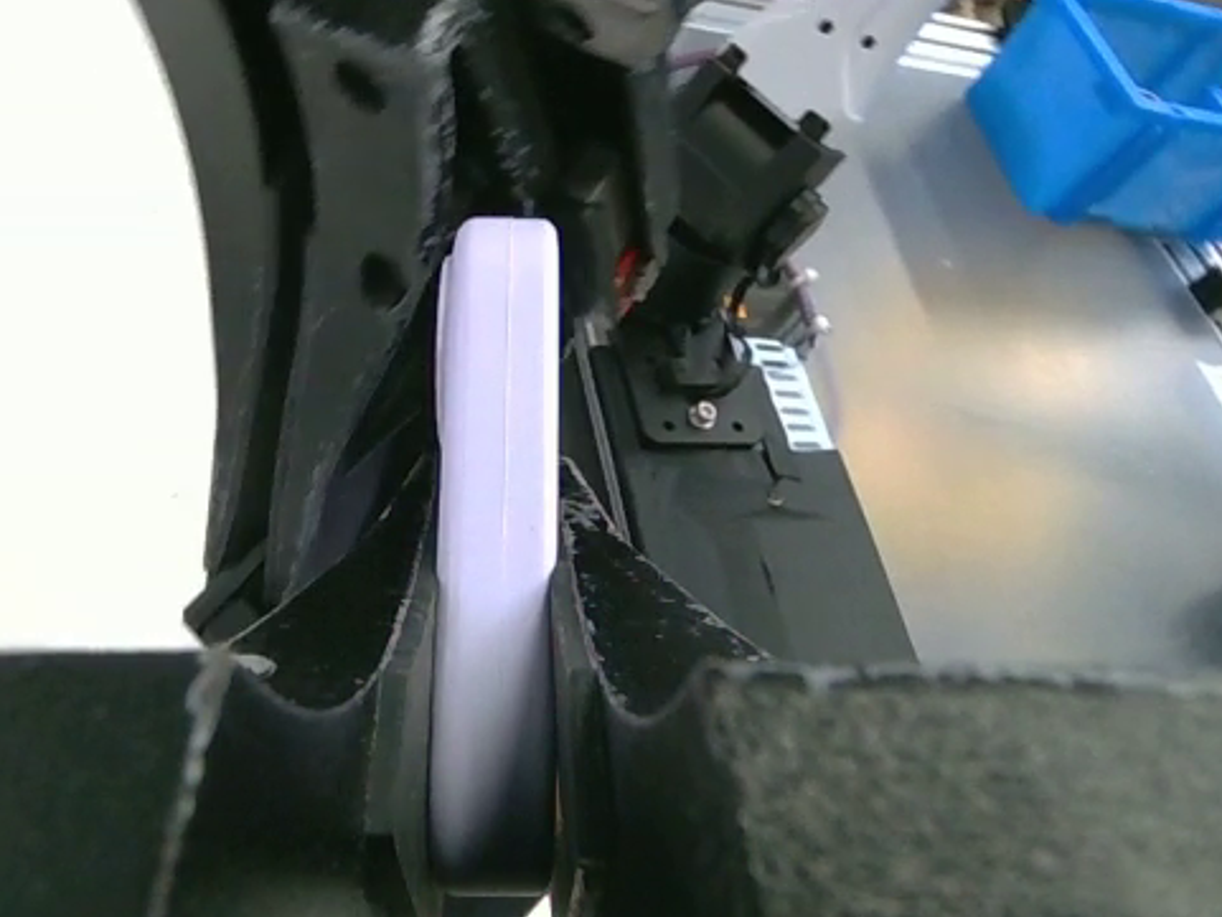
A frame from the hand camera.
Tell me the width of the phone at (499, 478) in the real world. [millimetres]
12 millimetres
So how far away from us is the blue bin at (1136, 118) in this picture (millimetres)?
642 millimetres
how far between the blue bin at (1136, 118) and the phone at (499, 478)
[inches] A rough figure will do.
28 inches
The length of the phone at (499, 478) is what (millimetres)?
67 millimetres
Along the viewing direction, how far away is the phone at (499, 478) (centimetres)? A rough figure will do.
10 centimetres
